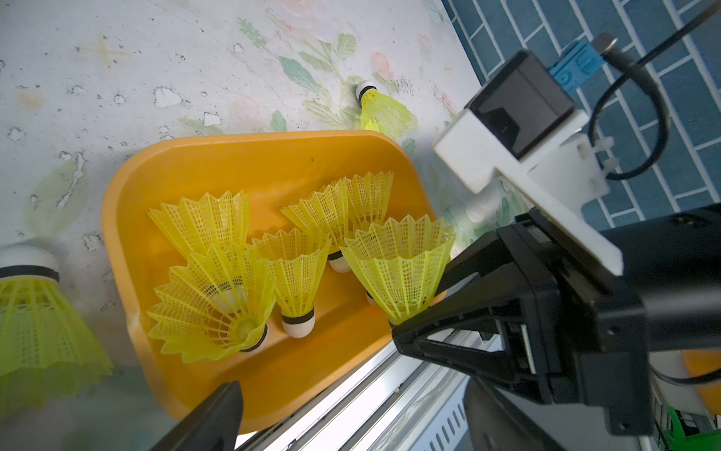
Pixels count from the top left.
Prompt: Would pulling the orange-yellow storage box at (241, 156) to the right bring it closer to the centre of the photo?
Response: yes

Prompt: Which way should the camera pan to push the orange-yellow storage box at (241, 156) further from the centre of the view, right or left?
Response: right

